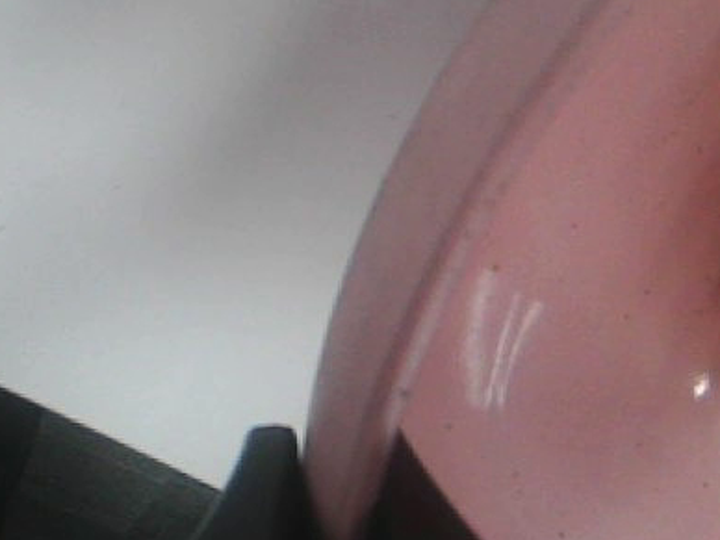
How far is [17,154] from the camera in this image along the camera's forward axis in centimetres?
20.2

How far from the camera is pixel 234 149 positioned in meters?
0.220

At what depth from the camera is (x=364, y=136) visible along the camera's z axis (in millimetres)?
232

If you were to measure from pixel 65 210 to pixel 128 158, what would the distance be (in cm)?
1.9

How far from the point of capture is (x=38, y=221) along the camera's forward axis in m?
0.209

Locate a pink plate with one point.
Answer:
[583,357]

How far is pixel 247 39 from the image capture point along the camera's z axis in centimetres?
21.2

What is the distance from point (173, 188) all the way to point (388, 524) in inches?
5.60

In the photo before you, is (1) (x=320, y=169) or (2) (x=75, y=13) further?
(1) (x=320, y=169)

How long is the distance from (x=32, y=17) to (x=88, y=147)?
3.0 cm

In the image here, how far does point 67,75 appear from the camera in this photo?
200mm

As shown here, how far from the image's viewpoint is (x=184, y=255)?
0.225m

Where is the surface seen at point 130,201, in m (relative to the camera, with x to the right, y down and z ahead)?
(-0.054, -0.016, 0.216)

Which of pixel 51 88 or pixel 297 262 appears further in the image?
pixel 297 262

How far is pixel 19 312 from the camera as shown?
0.707 ft

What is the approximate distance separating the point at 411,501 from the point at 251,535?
1.7cm

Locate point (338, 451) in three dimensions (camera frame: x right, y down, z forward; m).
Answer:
(-0.002, 0.019, 0.097)
